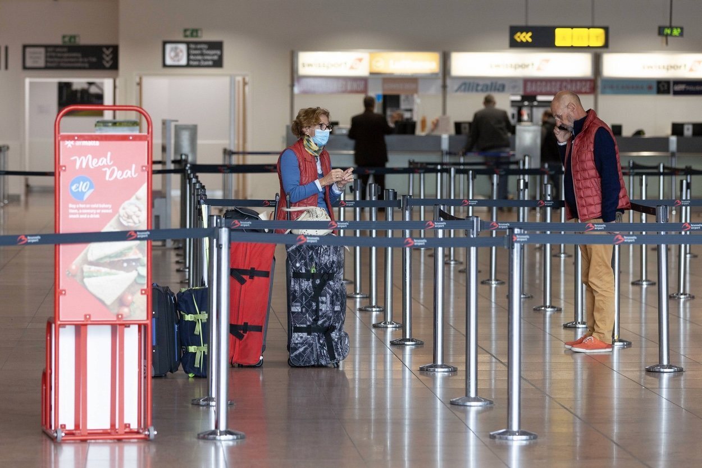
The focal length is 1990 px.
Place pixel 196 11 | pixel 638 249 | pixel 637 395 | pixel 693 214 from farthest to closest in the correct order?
pixel 196 11
pixel 693 214
pixel 638 249
pixel 637 395

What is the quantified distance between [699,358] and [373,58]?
26.3m

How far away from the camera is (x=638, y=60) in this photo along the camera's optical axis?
125 feet

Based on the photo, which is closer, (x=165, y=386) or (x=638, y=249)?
(x=165, y=386)

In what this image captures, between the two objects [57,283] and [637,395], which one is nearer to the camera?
[57,283]

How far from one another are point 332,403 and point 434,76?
28696 mm

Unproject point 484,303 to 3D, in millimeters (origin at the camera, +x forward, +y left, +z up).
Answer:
(15259, -1026, -533)

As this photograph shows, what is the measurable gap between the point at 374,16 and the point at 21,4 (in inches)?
336

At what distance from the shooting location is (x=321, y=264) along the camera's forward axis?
10704mm

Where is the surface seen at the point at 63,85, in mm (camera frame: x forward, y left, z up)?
(42349, 6119, 3152)

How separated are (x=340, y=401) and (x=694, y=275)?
10.1m

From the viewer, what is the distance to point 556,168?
92.0ft

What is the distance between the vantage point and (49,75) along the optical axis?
42203mm

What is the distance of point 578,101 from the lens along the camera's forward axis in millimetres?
11649

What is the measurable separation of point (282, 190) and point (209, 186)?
28.6 m

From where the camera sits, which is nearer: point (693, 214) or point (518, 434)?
point (518, 434)

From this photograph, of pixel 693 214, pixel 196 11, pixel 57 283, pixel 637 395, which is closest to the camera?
pixel 57 283

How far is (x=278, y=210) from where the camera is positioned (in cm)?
1103

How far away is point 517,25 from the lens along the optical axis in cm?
3728

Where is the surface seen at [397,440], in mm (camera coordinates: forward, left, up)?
(7995, -186, -827)

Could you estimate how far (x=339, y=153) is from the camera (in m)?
33.1

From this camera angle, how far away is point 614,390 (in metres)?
9.84

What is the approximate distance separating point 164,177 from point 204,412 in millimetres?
13835
